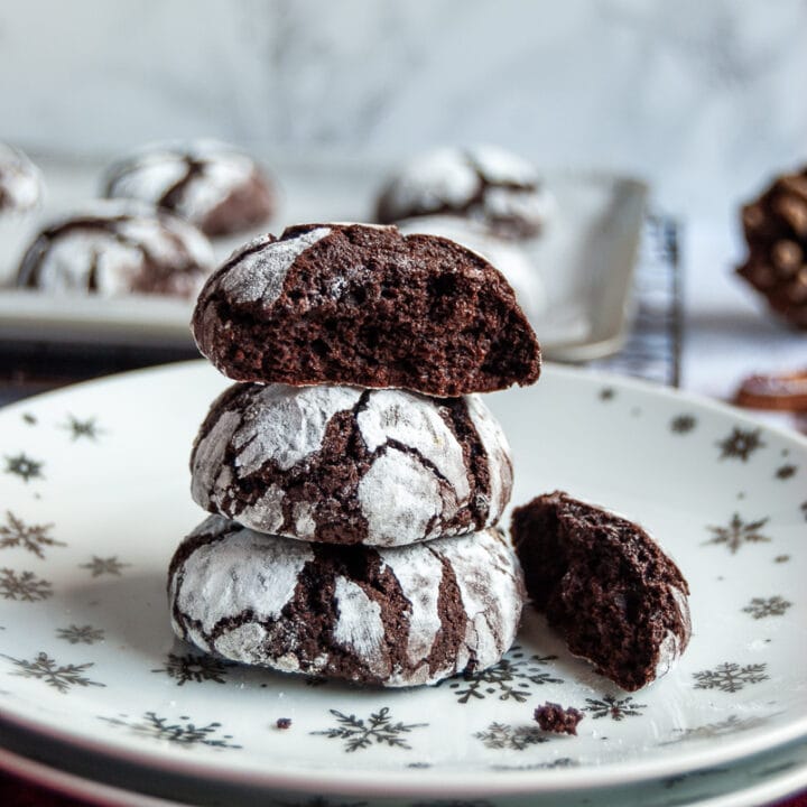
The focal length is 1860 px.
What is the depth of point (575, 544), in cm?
31.4
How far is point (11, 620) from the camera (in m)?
0.304
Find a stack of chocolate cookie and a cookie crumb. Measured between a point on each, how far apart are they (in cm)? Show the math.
Stack of chocolate cookie: at (354, 460), depth ~ 28.7 cm
Cookie crumb: at (558, 719), depth ~ 28.2 cm
Difference across the image ~ 5.0 cm
Depth difference = 28.7 - 28.2 = 0.5 cm
Distance = sqrt(difference across the image**2 + depth difference**2) = sqrt(5.0**2 + 0.5**2) = 5.0 cm
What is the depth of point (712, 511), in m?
0.355
